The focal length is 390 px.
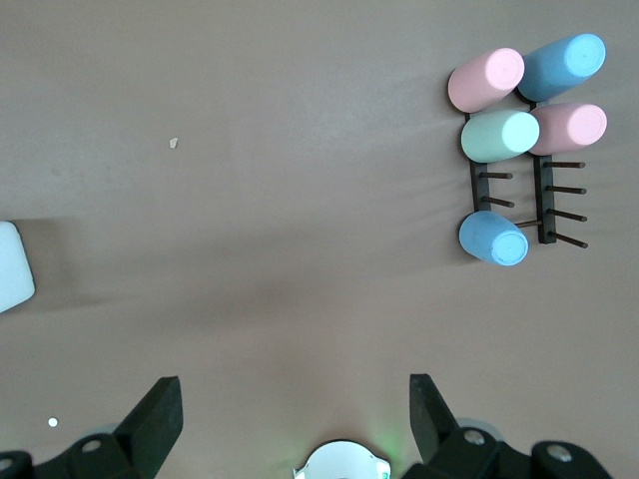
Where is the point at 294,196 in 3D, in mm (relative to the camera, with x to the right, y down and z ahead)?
(-47, -75, 646)

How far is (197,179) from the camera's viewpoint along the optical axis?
0.641 meters

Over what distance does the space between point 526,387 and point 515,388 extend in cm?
2.1

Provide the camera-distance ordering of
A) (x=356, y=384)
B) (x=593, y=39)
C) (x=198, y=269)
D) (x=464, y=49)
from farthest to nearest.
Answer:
(x=356, y=384) > (x=198, y=269) > (x=464, y=49) > (x=593, y=39)

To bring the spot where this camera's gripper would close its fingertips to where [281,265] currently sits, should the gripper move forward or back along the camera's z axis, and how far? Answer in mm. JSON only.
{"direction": "forward", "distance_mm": 508}

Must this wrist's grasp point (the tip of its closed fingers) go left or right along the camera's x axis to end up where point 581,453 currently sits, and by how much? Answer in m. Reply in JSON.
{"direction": "right", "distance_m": 0.074}

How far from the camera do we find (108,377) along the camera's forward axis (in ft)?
2.351

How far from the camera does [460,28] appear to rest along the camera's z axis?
588mm

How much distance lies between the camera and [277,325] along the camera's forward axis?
2.278ft

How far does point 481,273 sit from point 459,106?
28.5cm

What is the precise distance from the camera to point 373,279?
67.6cm

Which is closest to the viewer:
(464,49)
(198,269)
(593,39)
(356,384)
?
(593,39)

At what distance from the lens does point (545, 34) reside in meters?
0.588

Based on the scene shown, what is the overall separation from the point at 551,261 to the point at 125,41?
790mm

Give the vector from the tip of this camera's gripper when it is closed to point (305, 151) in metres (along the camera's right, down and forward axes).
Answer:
(-0.017, -0.206, 0.466)

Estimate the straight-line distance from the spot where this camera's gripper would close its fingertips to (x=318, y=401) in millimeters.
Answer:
611

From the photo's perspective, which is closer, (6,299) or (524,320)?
(6,299)

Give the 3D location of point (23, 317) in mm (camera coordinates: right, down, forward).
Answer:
(-541, 139, 693)

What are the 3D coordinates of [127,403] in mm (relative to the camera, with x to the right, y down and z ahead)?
(-369, 309, 727)

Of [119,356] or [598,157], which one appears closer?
[598,157]

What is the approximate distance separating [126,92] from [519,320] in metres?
0.774

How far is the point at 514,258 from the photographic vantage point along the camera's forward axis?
0.538 meters

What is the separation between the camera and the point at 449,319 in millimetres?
691

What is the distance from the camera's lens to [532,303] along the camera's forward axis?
0.684 m

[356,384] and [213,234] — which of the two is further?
[356,384]

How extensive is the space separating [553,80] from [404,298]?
1.310 feet

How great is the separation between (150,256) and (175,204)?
4.15 inches
